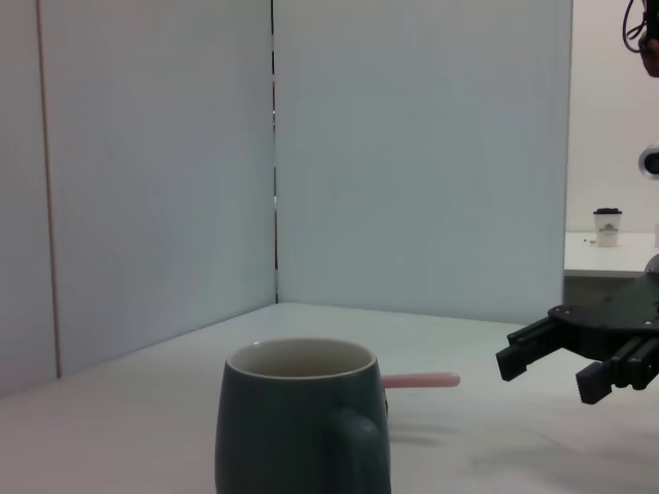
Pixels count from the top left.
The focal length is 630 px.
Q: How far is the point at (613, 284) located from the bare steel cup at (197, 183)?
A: The camera can't see the bare steel cup from here.
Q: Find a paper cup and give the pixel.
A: (608, 227)
